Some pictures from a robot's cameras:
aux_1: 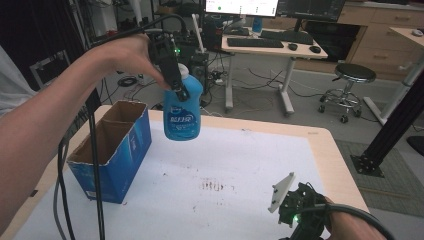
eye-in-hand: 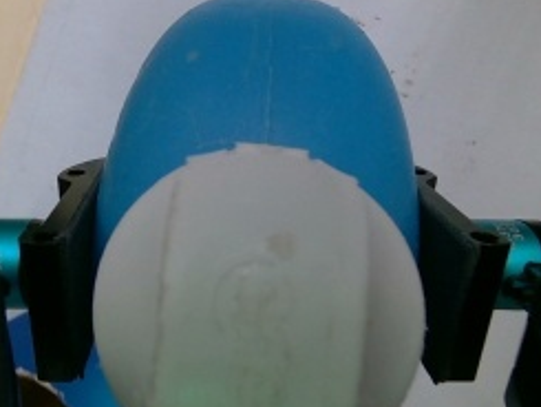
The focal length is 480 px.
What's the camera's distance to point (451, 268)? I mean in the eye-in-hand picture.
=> 3.5 in
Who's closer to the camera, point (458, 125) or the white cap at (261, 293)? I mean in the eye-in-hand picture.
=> The white cap at (261, 293)
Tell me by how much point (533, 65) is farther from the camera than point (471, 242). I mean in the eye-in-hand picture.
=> 12.5 in
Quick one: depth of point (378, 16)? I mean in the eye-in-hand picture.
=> 15.7 in
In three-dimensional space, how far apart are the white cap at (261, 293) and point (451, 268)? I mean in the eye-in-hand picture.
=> 1.7 in
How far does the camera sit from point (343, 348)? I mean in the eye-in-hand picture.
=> 2.3 in
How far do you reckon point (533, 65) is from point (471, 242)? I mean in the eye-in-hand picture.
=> 14.8 in
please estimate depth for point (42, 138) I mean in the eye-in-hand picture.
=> 16.1 in
